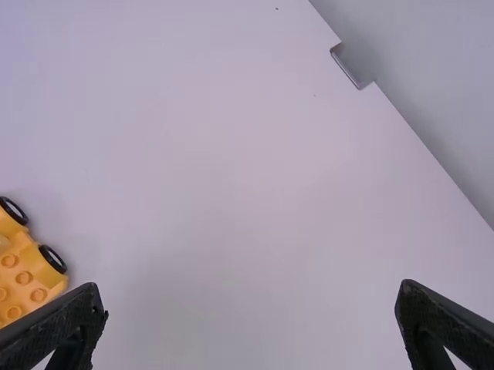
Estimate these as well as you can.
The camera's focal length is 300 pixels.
**Question:** The gripper must shift which way to line up with the yellow car at [33, 277], left or right?
A. left
B. right
**Answer:** A.

**Question:** How far forward until the jaws are level with the yellow car at [33, 277]?
A. 5.9 cm
B. 9.2 cm
**Answer:** B.

